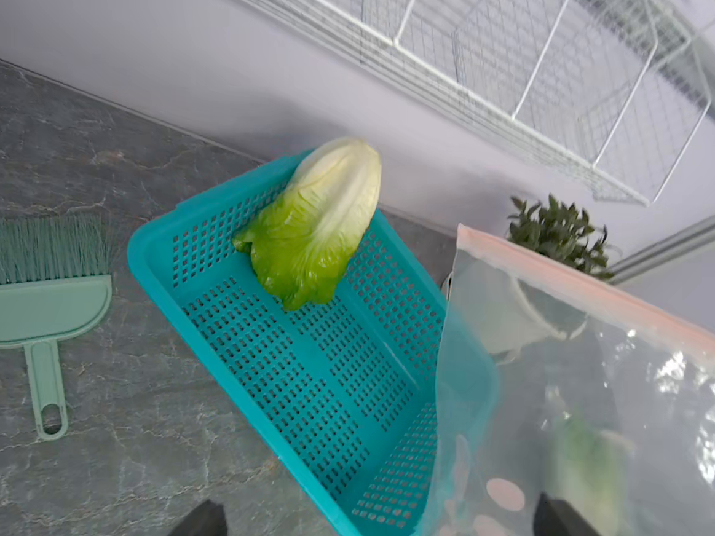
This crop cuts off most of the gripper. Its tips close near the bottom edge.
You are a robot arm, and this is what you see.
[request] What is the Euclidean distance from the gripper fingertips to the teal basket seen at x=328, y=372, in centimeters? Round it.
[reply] Looks like 41 centimeters.
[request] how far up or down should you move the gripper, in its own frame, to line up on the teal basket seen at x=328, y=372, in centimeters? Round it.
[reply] It's 22 centimeters down in the gripper's frame.
